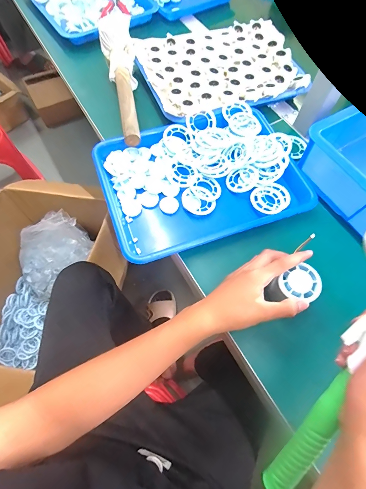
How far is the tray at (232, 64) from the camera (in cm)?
60.9
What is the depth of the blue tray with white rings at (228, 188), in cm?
49.1
